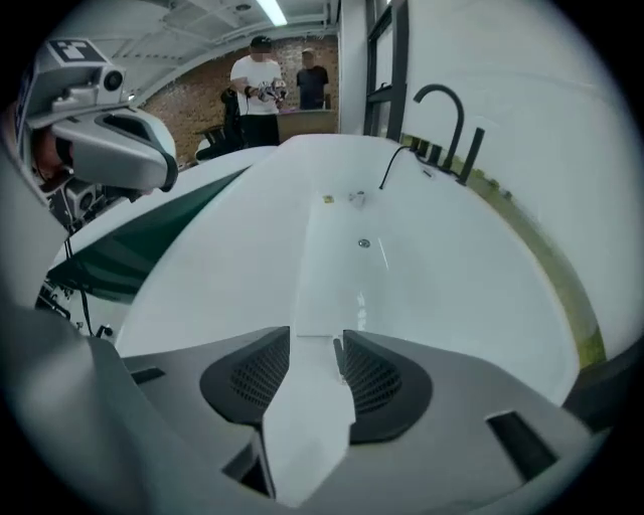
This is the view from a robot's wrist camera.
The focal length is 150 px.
Looking through the camera, the surface at x=317, y=358 is about 0.434 m away.
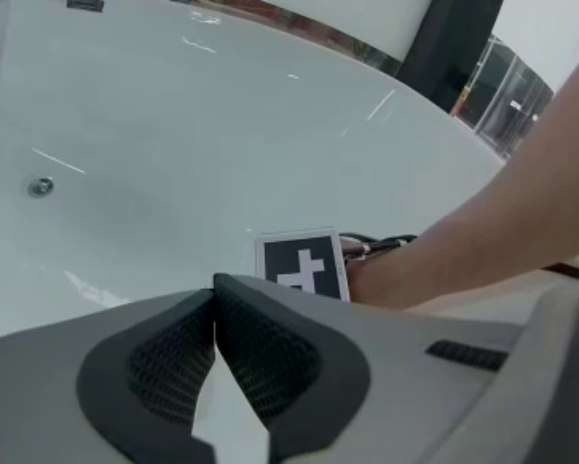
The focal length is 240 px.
Looking through the camera, the surface at x=80, y=298 is about 0.328 m away.
